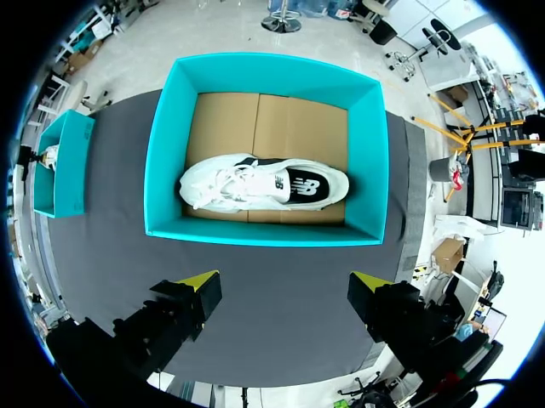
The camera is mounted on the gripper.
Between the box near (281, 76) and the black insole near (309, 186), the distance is 218 mm.
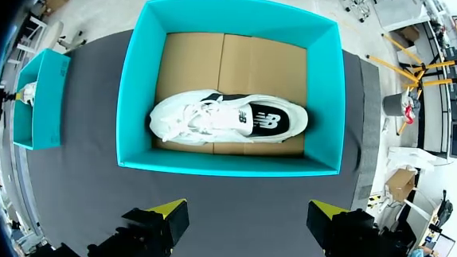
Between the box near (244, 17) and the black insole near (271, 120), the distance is 218 mm.
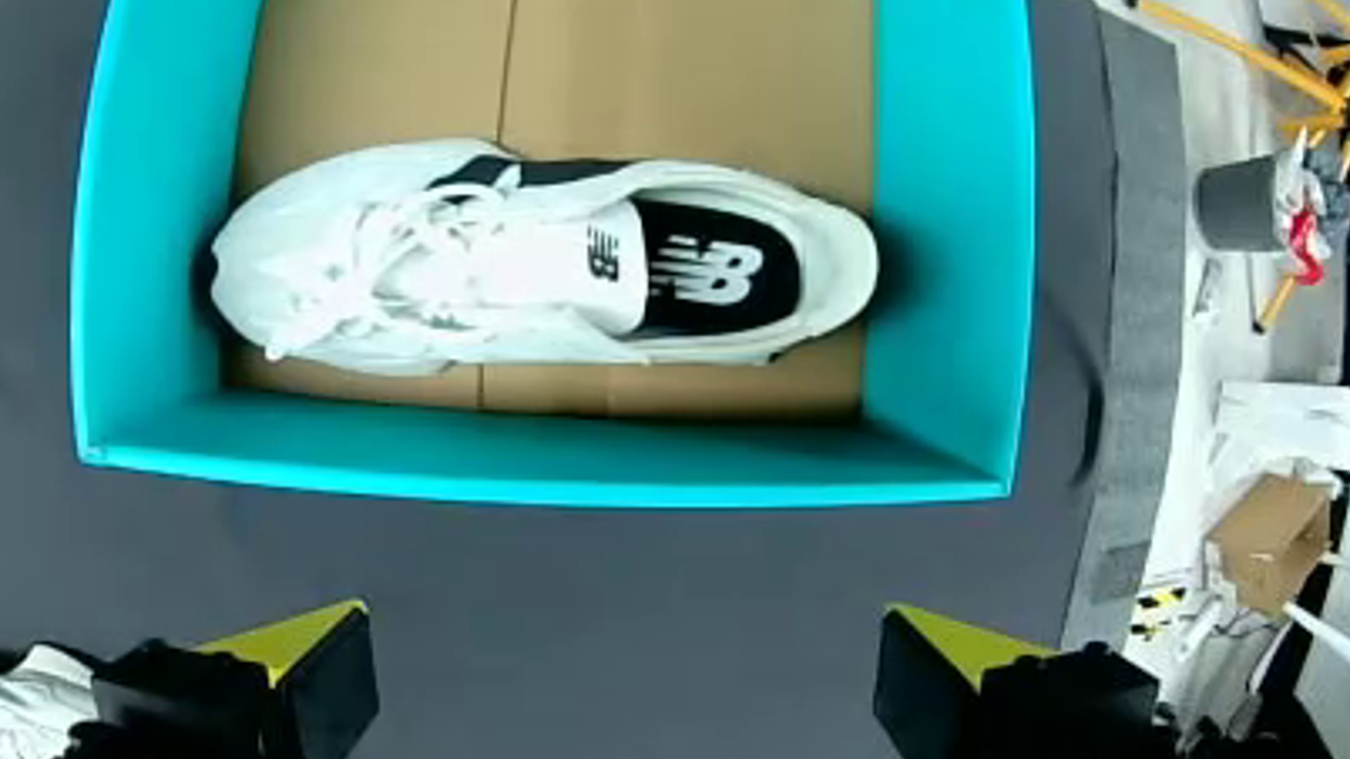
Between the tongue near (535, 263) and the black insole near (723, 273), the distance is 95 mm.
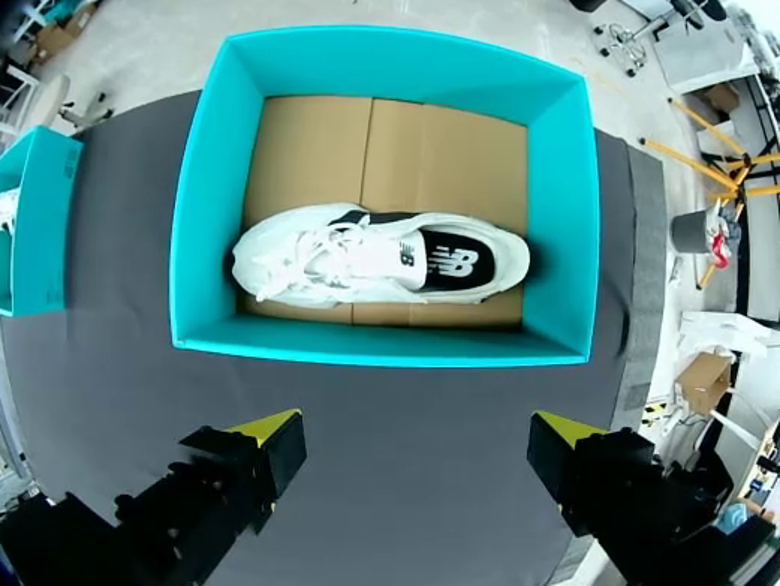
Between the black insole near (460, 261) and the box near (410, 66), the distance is 218 mm.
